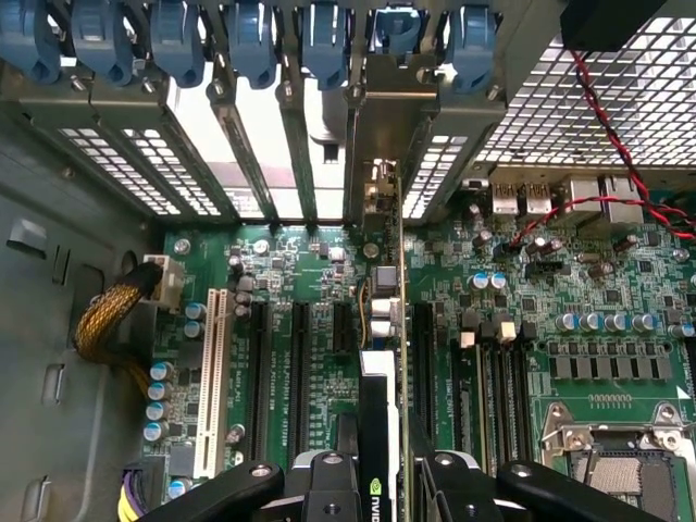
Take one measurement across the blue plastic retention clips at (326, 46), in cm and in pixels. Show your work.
True size ≈ 1.1 cm
Endpoints: (302, 46), (345, 46)
Apparent size = 345 - 302 = 43 px
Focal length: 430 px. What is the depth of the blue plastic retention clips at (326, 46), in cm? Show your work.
Depth = focal length * true size / apparent size = 430 * 1.1 / 43 = 11.0 cm
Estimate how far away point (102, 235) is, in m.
0.18
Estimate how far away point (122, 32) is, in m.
0.12
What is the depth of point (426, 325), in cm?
21.8
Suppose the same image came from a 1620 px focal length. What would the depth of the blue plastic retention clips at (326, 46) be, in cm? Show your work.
Depth = focal length * true size / apparent size = 1620 * 1.1 / 43 = 41.4 cm
